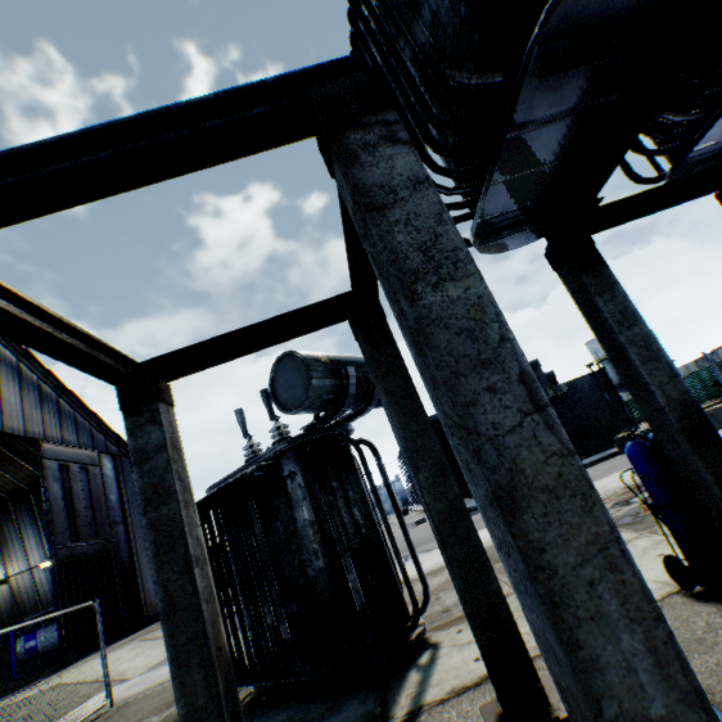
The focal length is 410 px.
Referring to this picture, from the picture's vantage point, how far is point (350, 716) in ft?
13.1

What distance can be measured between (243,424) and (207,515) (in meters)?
1.48

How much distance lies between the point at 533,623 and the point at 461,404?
762 millimetres

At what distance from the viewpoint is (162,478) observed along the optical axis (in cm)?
345

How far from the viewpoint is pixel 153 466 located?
348 cm

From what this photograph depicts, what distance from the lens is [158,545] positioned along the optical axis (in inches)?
129

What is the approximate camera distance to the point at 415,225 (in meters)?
1.60

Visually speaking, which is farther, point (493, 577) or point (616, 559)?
point (493, 577)

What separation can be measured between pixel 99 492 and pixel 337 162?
1125 inches

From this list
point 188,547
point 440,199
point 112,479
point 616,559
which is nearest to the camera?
point 616,559

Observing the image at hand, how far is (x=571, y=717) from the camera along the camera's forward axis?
127 centimetres

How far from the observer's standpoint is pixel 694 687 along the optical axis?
1.06 metres

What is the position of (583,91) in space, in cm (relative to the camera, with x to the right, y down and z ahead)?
(159, -190, 286)

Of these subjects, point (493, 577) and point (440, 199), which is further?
point (493, 577)

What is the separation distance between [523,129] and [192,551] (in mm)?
4086

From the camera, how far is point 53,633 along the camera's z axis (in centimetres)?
2470

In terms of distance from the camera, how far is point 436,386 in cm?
149

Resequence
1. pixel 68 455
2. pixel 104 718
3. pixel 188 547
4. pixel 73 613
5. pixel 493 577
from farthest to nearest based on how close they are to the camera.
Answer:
pixel 68 455 → pixel 73 613 → pixel 104 718 → pixel 188 547 → pixel 493 577

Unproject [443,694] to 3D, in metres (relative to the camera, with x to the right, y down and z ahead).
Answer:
(0.76, 3.03, 3.65)

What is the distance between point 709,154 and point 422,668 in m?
6.33

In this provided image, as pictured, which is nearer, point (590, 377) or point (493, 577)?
point (493, 577)

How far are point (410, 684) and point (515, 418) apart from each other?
4.19 m

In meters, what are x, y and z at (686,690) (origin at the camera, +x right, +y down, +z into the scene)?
(0.88, 0.89, 1.05)
